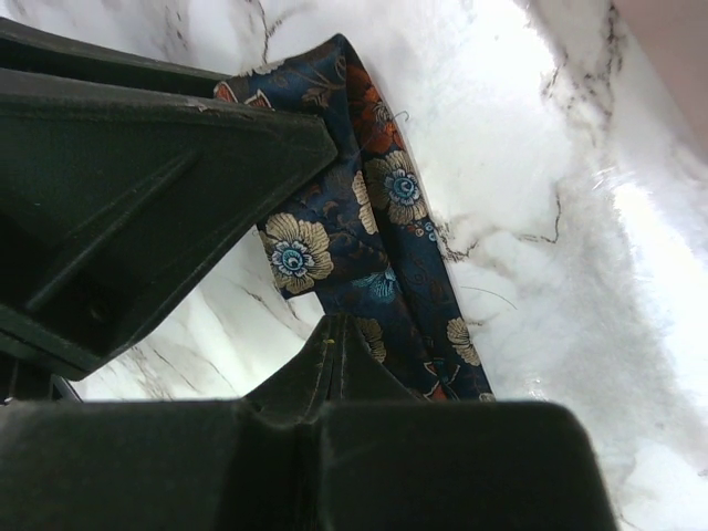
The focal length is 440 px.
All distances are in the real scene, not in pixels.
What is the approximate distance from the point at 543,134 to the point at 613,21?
3.0cm

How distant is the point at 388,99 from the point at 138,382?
0.18 meters

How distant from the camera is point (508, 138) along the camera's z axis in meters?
0.12

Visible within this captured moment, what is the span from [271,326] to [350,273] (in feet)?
0.20

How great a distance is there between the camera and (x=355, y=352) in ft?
0.35

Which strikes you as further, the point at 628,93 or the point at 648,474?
the point at 648,474

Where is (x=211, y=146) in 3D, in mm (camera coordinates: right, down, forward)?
(-33, -28, 99)

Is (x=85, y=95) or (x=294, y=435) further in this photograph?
(x=85, y=95)

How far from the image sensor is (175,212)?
104 mm

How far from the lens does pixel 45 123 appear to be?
81 millimetres

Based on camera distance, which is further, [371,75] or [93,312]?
[371,75]

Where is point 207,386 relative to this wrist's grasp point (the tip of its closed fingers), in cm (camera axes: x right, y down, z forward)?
(-6.3, 3.5, 5.1)

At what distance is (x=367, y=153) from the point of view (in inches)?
5.24

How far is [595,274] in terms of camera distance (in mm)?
128

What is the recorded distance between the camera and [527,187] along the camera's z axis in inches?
5.00

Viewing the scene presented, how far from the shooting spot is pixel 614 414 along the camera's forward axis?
0.14m

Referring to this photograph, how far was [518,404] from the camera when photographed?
1.33 inches

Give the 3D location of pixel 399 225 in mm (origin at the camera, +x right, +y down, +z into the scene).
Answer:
(14, -13, 138)

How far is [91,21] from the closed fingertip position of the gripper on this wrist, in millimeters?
147

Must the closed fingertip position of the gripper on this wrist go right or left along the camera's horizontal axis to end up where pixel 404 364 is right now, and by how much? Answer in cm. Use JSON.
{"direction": "right", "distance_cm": 2.2}

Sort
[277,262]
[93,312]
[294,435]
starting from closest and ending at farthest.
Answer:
1. [294,435]
2. [93,312]
3. [277,262]

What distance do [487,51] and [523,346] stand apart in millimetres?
91

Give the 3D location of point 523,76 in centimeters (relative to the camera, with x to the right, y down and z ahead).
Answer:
(4.6, -5.2, 11.9)

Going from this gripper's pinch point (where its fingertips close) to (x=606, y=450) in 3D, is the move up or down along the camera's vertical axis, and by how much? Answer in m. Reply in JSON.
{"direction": "down", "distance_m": 0.041}

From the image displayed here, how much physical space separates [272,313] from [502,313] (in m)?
0.09

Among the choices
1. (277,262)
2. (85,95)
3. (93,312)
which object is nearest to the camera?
(85,95)

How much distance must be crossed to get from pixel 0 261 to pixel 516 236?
0.425 ft
